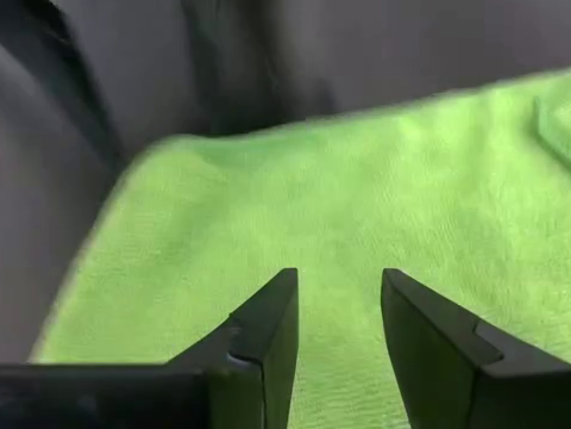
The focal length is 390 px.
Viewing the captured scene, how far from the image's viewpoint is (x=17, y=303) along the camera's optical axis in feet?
0.571

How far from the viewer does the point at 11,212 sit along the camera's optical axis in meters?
0.197

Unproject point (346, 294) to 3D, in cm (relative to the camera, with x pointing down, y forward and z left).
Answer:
(3.2, 15.0, -2.4)

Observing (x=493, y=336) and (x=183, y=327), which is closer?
(x=493, y=336)

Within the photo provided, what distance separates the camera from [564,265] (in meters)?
0.141

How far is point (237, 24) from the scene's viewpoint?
0.758 feet

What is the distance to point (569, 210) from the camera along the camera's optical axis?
14.9 centimetres

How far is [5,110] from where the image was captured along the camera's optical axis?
9.11 inches

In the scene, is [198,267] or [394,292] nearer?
[394,292]

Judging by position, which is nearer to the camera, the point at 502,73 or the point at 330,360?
the point at 330,360

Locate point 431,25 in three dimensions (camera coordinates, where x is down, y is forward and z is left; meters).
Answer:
(-0.104, 0.207, -0.081)

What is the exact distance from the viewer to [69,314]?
165 millimetres

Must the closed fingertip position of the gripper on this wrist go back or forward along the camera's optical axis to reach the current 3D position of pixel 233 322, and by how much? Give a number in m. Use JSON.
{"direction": "back", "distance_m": 0.037}

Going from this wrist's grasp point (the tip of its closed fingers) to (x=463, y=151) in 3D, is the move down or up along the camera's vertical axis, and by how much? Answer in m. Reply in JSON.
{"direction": "up", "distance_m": 0.047}

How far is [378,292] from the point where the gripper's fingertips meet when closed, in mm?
46

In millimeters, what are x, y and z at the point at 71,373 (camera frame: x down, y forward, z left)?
(14, 36, 19)

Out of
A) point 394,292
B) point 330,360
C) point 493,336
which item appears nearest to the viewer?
point 493,336

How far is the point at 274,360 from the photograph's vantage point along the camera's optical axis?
2.55 inches

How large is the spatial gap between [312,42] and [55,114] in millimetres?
150

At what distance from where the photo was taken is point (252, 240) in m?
0.168

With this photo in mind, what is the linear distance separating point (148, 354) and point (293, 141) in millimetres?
111

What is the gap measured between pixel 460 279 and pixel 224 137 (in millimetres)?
126

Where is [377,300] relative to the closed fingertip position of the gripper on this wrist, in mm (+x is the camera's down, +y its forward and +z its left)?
(14, 39, -19)

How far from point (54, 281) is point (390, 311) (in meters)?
0.152

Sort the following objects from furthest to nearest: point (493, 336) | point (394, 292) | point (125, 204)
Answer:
point (125, 204)
point (394, 292)
point (493, 336)

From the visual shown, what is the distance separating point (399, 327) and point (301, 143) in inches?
4.53

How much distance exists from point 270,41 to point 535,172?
155mm
